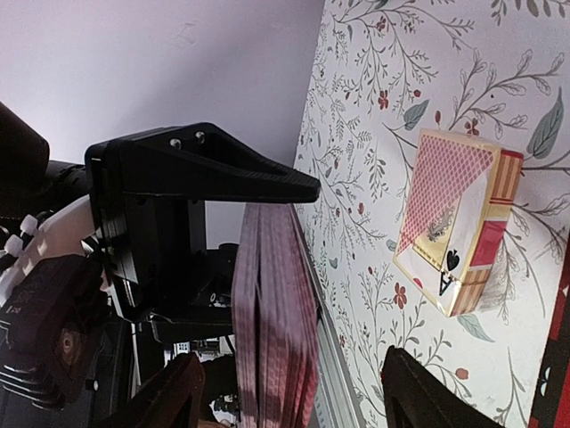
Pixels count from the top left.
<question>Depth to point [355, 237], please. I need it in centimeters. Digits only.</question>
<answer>29.6</answer>
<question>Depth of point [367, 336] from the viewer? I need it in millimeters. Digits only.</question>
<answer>262</answer>
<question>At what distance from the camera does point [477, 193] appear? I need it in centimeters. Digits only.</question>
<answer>12.3</answer>
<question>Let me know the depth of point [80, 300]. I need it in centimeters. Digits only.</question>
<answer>8.5</answer>
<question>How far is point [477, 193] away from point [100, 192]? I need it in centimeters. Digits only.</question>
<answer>17.6</answer>
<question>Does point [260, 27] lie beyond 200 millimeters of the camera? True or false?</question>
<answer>True.</answer>
